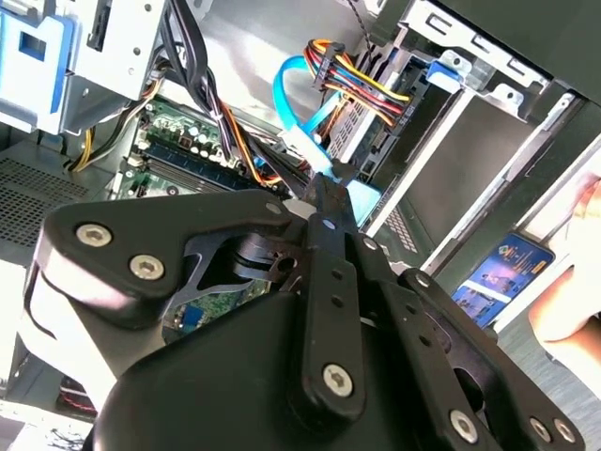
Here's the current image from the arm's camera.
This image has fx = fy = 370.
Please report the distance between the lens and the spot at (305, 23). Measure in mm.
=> Roughly 314 millimetres from the viewpoint.
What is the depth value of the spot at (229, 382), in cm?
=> Roughly 6.2 centimetres.
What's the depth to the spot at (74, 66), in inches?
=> Roughly 7.0 inches.
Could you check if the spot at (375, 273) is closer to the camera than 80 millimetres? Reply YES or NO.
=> NO
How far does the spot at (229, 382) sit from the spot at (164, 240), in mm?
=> approx 34 millimetres
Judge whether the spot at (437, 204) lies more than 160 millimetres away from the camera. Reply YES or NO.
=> YES
